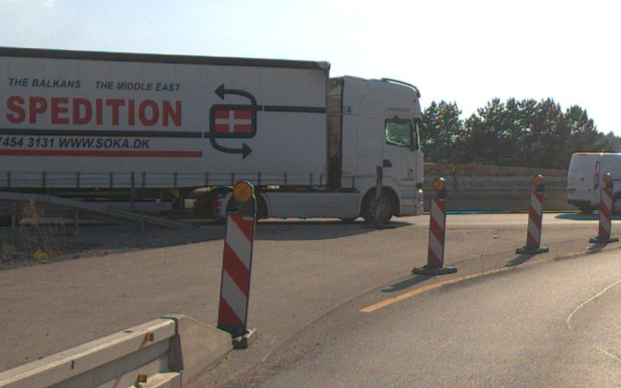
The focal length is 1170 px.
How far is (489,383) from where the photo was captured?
31.1 ft

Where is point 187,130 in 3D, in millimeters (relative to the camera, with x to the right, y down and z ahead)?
(-3041, -1509, 29380)

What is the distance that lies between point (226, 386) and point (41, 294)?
6.35 m

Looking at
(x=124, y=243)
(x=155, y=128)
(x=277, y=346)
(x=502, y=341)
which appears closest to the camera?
(x=277, y=346)

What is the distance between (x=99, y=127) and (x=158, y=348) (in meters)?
20.7

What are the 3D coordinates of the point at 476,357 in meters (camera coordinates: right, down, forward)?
(1.54, 1.44, 10.75)

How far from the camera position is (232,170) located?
29857 millimetres

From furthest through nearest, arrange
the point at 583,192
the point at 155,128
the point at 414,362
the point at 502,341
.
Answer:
the point at 583,192 → the point at 155,128 → the point at 502,341 → the point at 414,362

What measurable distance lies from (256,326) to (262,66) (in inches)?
717

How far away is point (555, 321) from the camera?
13494 millimetres

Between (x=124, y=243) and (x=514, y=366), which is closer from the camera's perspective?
(x=514, y=366)

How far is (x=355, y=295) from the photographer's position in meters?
15.7

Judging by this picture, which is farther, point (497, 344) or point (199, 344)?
point (497, 344)

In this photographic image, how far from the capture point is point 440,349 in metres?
11.3

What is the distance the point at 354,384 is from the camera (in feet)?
30.4

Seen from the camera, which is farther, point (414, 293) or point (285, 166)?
point (285, 166)

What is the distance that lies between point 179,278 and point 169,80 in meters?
12.9

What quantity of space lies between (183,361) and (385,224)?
20.5m

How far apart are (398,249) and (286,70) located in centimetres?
848

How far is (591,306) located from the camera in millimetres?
15033

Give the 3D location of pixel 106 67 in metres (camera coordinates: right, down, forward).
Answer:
(-4.88, -2.91, 28.68)

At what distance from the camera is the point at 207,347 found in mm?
9557

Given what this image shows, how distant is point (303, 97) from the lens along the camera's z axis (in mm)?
30488
